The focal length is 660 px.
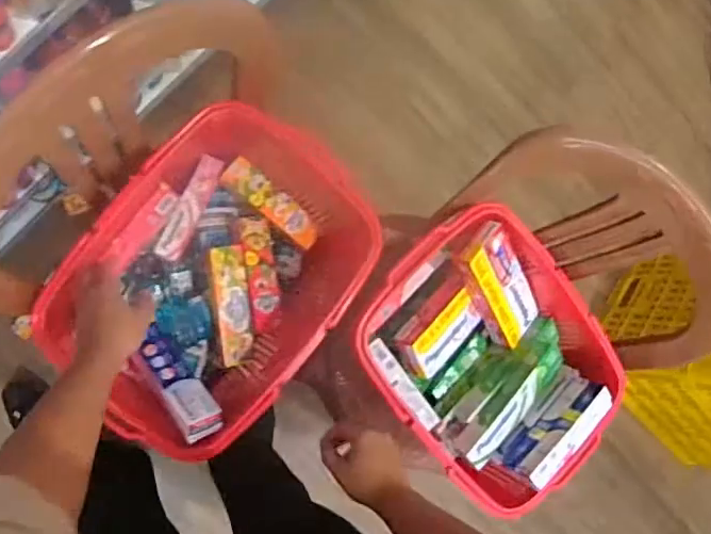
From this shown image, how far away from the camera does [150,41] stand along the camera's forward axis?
0.574 m

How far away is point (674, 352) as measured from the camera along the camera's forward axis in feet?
2.858

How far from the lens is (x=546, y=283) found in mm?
910

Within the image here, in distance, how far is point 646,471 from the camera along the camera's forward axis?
5.192ft

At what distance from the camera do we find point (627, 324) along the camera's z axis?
1526 millimetres

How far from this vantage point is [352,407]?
994 mm

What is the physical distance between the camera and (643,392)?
1501 mm
